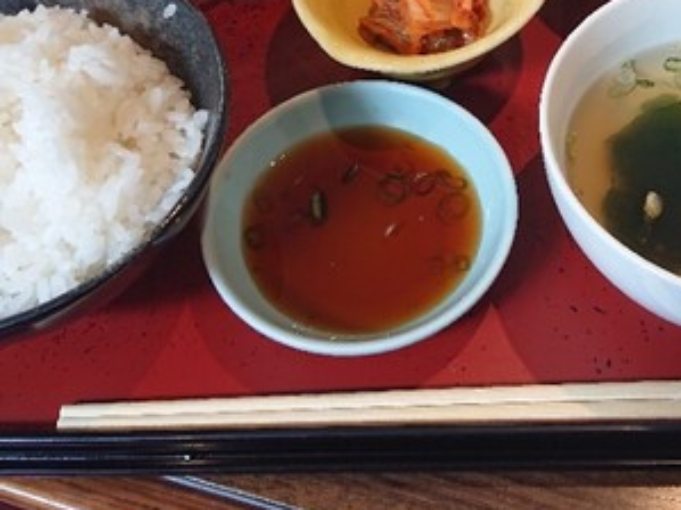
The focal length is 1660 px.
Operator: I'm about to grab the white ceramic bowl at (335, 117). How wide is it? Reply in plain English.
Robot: Roughly 112 mm.
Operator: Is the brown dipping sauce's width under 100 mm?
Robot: Yes
